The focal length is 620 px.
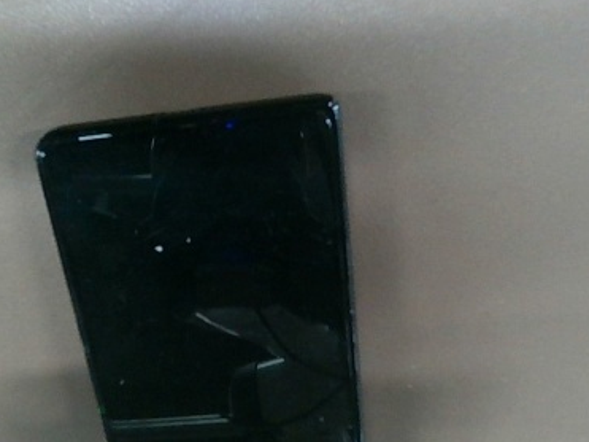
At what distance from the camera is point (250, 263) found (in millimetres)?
149

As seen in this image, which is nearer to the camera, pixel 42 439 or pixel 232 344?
pixel 232 344

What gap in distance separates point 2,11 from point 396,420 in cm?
15.2

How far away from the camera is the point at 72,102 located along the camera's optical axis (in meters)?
0.149

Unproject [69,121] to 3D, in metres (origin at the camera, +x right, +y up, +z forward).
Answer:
(-0.055, 0.024, 0.151)

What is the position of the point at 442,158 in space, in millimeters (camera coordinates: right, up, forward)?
(38, 16, 161)

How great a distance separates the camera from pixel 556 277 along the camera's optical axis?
0.173 meters

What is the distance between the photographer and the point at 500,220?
0.167m

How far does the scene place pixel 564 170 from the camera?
0.164 meters

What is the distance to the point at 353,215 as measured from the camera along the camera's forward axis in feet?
0.537

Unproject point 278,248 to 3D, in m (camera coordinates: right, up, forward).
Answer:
(-0.004, -0.007, 0.148)

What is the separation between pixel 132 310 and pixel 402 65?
0.294 feet

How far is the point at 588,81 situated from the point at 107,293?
13.1 cm

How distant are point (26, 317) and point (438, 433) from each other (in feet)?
0.415

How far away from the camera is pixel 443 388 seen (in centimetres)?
18.2

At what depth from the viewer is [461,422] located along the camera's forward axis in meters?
0.186

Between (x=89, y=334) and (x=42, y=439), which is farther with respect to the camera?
(x=42, y=439)

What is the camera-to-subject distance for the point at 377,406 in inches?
7.17

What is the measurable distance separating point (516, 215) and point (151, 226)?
96mm
